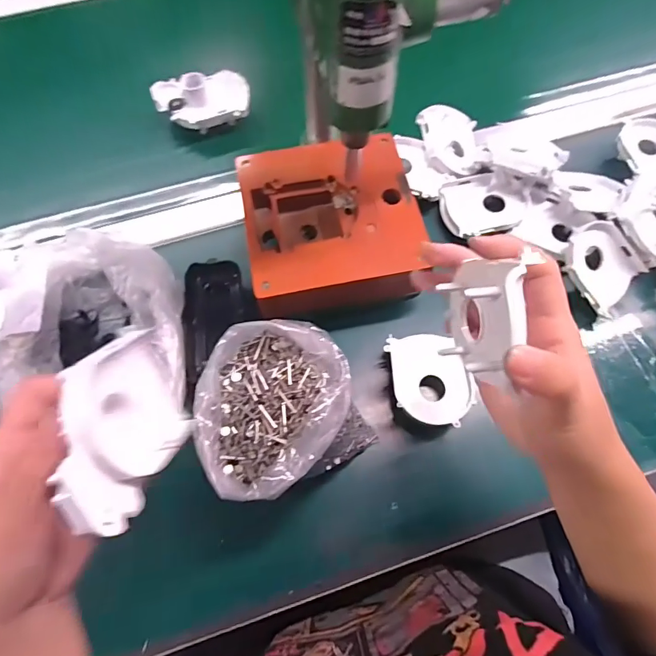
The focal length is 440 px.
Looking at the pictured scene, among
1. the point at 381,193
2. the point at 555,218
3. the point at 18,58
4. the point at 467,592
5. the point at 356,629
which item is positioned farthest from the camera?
the point at 18,58

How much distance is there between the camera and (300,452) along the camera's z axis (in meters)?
0.281

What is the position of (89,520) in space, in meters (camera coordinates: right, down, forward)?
(-0.098, 0.079, 0.180)

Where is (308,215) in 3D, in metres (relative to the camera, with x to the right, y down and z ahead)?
(-0.018, -0.106, 0.414)

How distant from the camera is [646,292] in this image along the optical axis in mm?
441

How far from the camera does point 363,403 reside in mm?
446

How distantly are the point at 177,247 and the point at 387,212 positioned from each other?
0.208 metres

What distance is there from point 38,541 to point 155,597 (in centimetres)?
16.6

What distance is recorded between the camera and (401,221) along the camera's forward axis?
37.8 centimetres

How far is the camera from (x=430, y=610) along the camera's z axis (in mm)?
300

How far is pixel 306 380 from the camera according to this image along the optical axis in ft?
1.000

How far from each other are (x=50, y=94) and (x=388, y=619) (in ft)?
4.952

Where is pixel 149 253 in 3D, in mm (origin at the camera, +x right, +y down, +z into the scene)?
(-161, -67, 396)

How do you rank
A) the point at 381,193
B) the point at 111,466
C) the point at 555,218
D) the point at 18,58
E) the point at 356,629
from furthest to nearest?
the point at 18,58
the point at 555,218
the point at 381,193
the point at 356,629
the point at 111,466

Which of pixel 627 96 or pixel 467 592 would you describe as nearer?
pixel 467 592

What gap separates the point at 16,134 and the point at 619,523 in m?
1.586

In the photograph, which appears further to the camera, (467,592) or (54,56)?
(54,56)

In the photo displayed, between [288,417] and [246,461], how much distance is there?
3.9 centimetres

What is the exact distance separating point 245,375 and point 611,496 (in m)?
0.230

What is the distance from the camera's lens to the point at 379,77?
0.255 m

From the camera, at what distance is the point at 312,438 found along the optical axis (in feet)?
0.934

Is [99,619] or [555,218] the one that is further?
[555,218]

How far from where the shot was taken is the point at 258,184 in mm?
394
